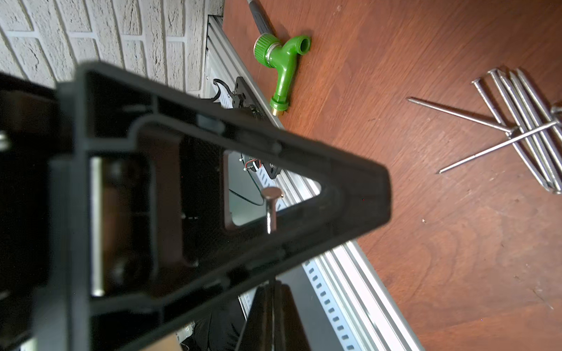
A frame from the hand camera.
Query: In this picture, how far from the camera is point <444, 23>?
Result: about 6.5 in
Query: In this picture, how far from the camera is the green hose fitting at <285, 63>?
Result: about 11.6 in
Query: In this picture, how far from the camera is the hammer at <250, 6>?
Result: about 13.9 in
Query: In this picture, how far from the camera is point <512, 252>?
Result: about 6.5 in
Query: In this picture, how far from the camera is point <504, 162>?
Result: about 6.2 in
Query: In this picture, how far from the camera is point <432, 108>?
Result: about 7.2 in
